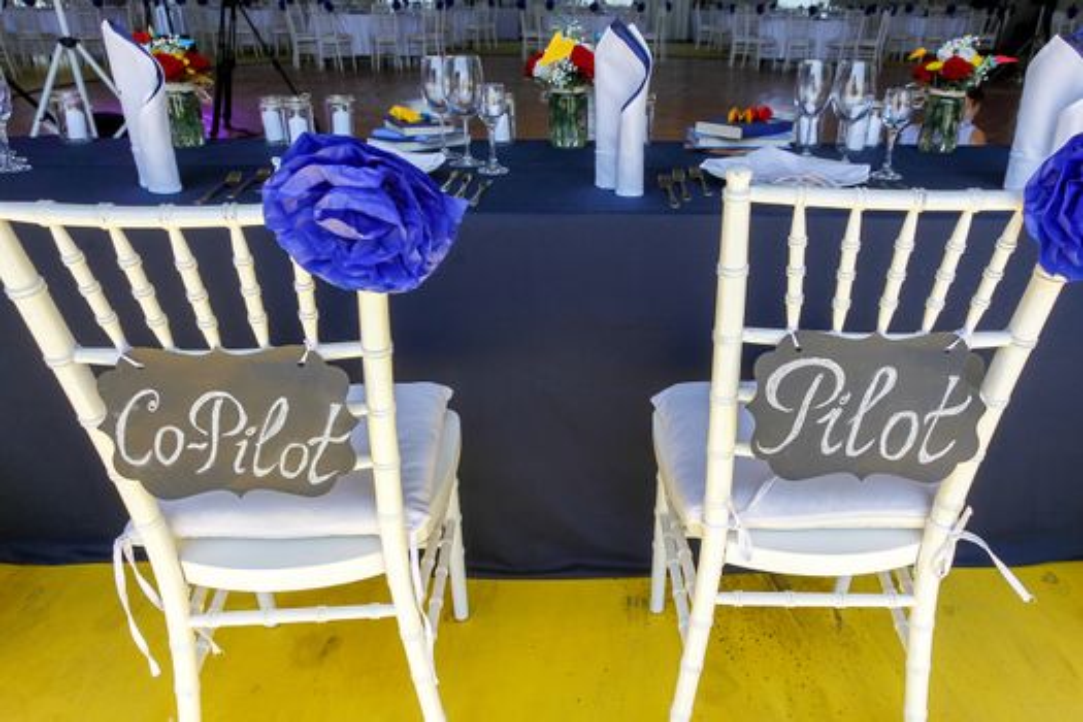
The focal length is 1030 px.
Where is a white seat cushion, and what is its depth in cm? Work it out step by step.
Location: (345, 491)
Opposite edges: (176, 535), (456, 440)
Apparent span = √((456 - 176)² + (535 - 440)²) = 296 px
Real span ≈ 40.3 cm
Depth = focal length × real span / apparent span = 1030 × 40.3 / 296 = 140.2 cm
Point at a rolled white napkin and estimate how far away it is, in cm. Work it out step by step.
Location: (621, 108)
Opposite edges: (619, 194), (621, 23)
Apparent span = √((621 - 619)² + (194 - 23)²) = 171 px
Real span ≈ 28.8 cm
Depth = focal length × real span / apparent span = 1030 × 28.8 / 171 = 173.5 cm
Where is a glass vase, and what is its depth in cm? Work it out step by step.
Location: (941, 120)
Opposite edges: (933, 151), (949, 91)
Apparent span = √((949 - 933)² + (151 - 91)²) = 62 px
Real span ≈ 11.9 cm
Depth = focal length × real span / apparent span = 1030 × 11.9 / 62 = 197.7 cm
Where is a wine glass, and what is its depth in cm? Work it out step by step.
Location: (463, 97)
Opposite edges: (461, 56), (467, 166)
Apparent span = √((467 - 461)² + (166 - 56)²) = 110 px
Real span ≈ 19.9 cm
Depth = focal length × real span / apparent span = 1030 × 19.9 / 110 = 186.3 cm
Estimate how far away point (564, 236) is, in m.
1.655
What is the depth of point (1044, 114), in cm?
169.0
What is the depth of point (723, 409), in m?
1.324
